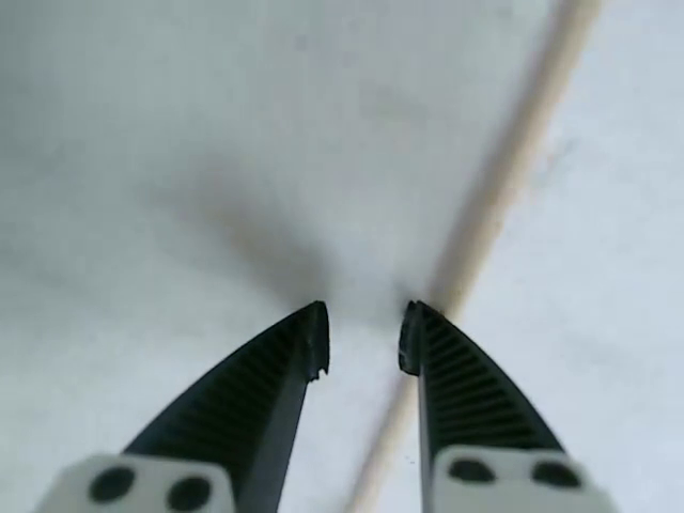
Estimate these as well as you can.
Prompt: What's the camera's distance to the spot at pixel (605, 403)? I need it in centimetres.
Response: Close to 16cm.

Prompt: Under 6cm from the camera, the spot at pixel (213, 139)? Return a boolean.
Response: false

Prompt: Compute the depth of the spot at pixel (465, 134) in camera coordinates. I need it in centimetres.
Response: Roughly 13cm.

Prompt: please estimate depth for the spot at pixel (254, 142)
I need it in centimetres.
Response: About 13cm.

